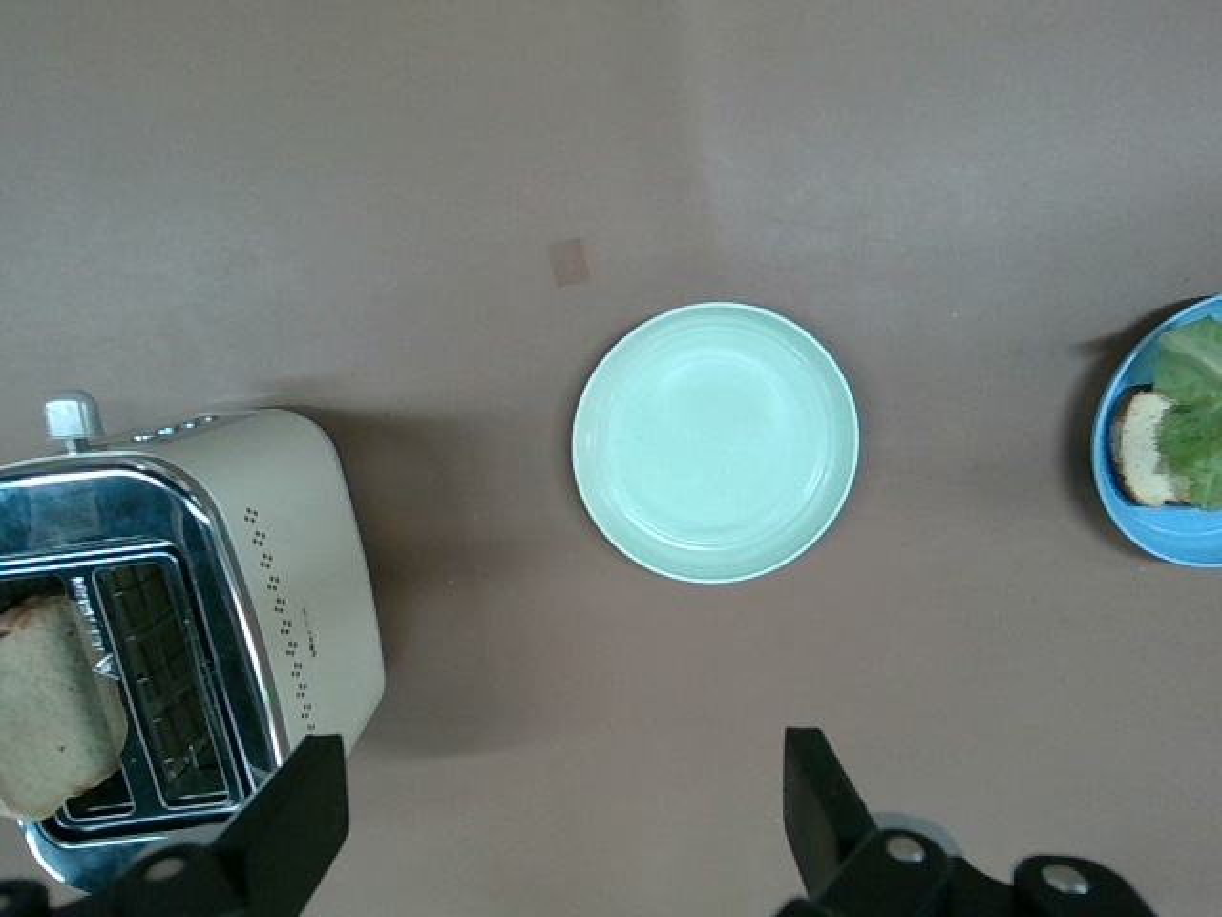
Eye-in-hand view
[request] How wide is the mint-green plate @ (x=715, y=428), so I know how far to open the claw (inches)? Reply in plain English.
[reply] roughly 7.9 in
